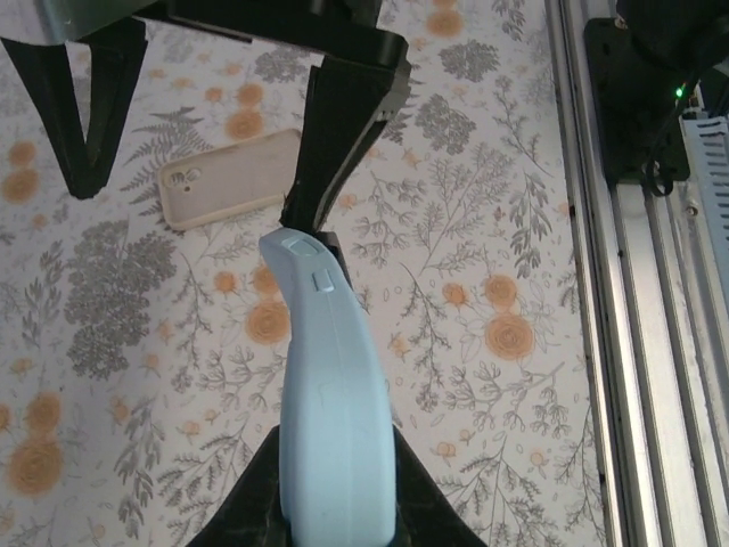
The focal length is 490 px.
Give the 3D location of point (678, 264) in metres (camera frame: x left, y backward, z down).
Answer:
(-0.267, -0.440, -0.007)

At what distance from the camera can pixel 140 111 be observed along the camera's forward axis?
1.676ft

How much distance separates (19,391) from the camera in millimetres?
399

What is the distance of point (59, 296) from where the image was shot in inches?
16.96

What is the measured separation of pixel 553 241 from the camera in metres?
0.453

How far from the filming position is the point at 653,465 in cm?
38.3

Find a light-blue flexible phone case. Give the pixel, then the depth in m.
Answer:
(330, 388), 0.070 m

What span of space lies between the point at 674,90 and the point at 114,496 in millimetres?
580

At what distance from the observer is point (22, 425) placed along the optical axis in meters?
0.388

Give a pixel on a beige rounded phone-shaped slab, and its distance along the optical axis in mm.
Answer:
(228,177), 477 mm

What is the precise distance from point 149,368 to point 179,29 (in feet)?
1.302

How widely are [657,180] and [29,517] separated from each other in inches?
23.73

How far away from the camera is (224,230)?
45.7cm

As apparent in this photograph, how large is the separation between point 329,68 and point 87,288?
39.2cm

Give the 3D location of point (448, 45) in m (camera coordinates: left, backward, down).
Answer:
(-0.090, -0.542, -0.248)

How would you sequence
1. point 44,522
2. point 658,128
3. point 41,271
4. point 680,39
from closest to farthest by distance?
point 44,522, point 680,39, point 41,271, point 658,128

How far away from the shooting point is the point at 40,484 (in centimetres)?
37.1

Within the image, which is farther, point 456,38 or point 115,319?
point 456,38
